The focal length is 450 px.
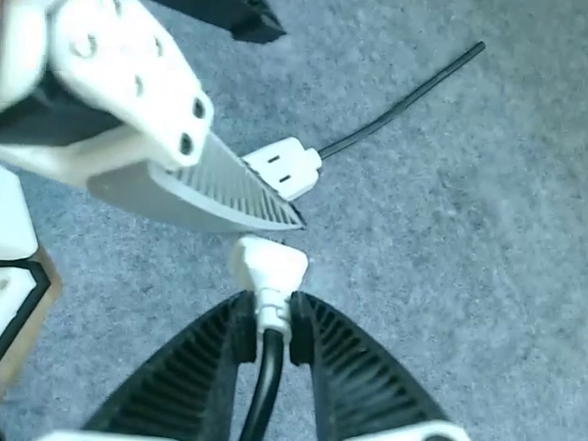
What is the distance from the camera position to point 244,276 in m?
0.137

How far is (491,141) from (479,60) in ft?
0.173

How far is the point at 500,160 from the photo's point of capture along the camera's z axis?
0.264 metres

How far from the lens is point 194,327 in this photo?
0.107 meters

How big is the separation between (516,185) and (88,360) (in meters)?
0.250

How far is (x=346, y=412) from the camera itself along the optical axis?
0.273 feet

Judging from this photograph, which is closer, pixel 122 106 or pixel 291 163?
pixel 122 106

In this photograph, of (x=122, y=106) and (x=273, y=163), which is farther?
(x=273, y=163)

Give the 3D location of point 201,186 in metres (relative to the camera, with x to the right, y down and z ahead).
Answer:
(-0.024, -0.009, 0.116)

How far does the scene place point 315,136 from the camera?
0.836 ft

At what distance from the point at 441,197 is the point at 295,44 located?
12.3 centimetres

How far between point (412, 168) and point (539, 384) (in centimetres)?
13.6

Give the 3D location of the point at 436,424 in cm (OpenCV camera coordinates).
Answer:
(2.5, 3.5, 7.8)

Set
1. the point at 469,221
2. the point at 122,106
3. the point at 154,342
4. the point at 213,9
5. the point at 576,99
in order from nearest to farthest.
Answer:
the point at 122,106, the point at 213,9, the point at 154,342, the point at 469,221, the point at 576,99

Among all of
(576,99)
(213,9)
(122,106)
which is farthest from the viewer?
(576,99)

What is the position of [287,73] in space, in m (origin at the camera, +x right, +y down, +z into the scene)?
(-0.004, -0.085, 0.260)

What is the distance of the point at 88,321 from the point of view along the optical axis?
0.225 meters

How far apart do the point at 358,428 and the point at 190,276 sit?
16.8cm

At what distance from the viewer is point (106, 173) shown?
97mm

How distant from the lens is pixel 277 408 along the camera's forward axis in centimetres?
22.7

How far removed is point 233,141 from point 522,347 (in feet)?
0.640

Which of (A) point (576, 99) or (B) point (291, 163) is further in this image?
(A) point (576, 99)

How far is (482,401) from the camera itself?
237mm
